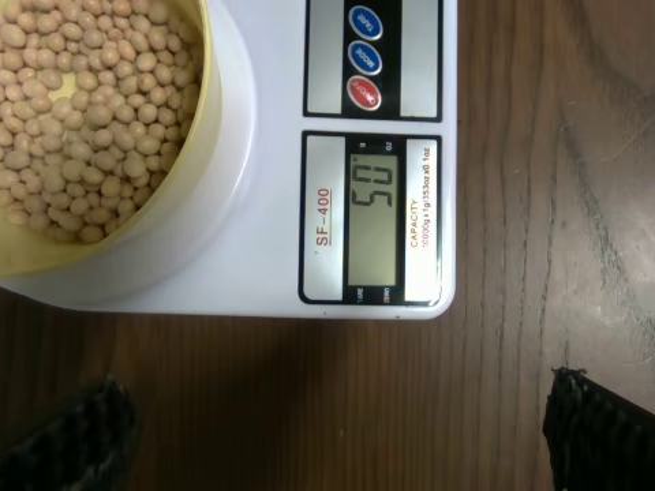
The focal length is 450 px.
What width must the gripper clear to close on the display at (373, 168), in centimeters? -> 1.8
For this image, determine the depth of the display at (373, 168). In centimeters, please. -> 17.6
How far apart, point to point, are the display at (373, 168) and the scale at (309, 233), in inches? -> 1.4
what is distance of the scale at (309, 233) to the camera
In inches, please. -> 6.9
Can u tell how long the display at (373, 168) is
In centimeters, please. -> 5.1
